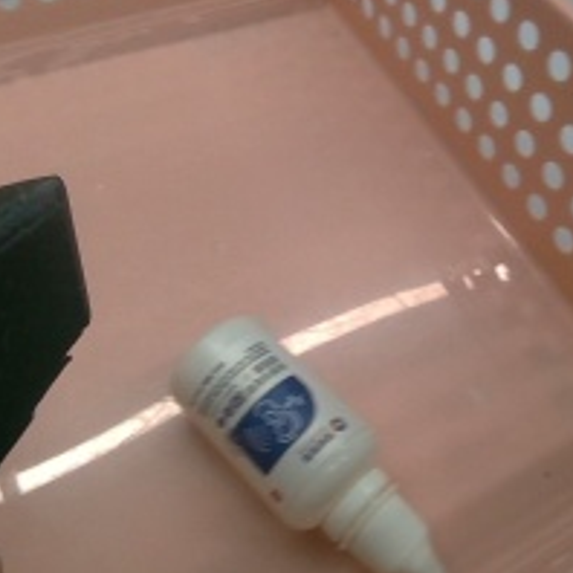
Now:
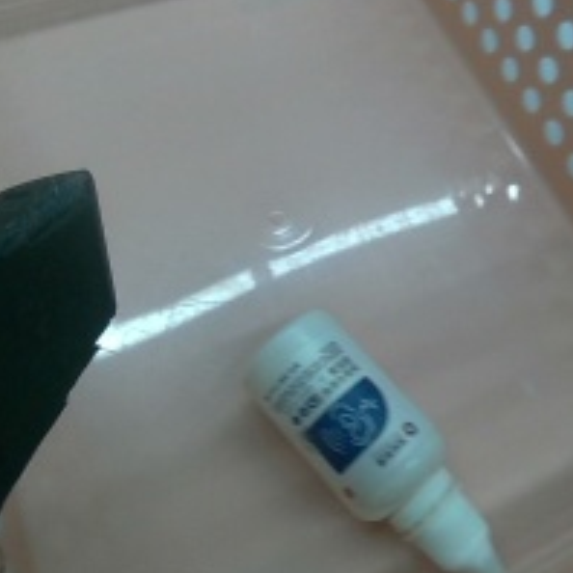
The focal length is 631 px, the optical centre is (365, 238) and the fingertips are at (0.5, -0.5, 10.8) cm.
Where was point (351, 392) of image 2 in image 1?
[276, 389]
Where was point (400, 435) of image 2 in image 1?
[328, 430]
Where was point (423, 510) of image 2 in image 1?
[355, 511]
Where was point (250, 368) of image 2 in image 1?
[175, 375]
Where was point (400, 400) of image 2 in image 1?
[332, 401]
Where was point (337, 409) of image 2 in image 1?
[261, 406]
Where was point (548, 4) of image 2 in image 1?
[491, 50]
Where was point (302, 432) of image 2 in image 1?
[227, 434]
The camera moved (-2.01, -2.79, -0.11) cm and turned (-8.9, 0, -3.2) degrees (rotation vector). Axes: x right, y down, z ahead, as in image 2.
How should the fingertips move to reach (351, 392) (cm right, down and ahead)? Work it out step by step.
Same point in image 1: (276, 389)
Lens distortion: small
Corrected for the turn = (276, 389) rotated by (8.9, 0, 3.2) degrees = (273, 283)
Shift in y = 283 − 392 = -109 px
Pixels from centre = 283 − 238 = 45 px
Depth = (focal length × move down − pixels from centre × move ahead) ÷ shift = (631 × (-2.79) − 45 × (-0.11)) ÷ (-109) = (-1760.49 − (-4.95)) ÷ (-109) = -1755.54 ÷ (-109) = 16.1 cm
Right of the camera = (x − centre x) × depth ÷ focal length = (351 − 365) × 16.1 ÷ 631 = -0.4 cm
Down from the camera = (y − centre y) × depth ÷ focal length = (392 − 238) × 16.1 ÷ 631 = 3.9 cm
From the fingertips = (right, down, depth) − fingertips = (-0.4, 3.9, 16.1) − (0.5, -0.5, 10.8) = (-0.9, 4.4, 5.3) cm
Is that point where the fingertips would close? no
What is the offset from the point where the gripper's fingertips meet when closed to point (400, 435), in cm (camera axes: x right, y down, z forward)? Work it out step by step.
Same point in image 1: (328, 430)
Lens distortion: small
Corrected for the turn = (328, 430) rotated by (8.9, 0, 3.2) degrees = (322, 325)
Shift in y = 325 − 435 = -110 px
Pixels from centre = 325 − 238 = 87 px
Depth = (focal length × move down − pixels from centre × move ahead) ÷ shift = (631 × (-2.79) − 87 × (-0.11)) ÷ (-110) = (-1760.49 − (-9.57)) ÷ (-110) = -1750.92 ÷ (-110) = 15.9 cm
Right of the camera = (x − centre x) × depth ÷ focal length = (400 − 365) × 15.9 ÷ 631 = 0.9 cm
Down from the camera = (y − centre y) × depth ÷ focal length = (435 − 238) × 15.9 ÷ 631 = 5.0 cm
From the fingertips = (right, down, depth) − fingertips = (0.9, 5.0, 15.9) − (0.5, -0.5, 10.8) = (0.4, 5.5, 5.1) cm
Is that point where the fingertips would close? no
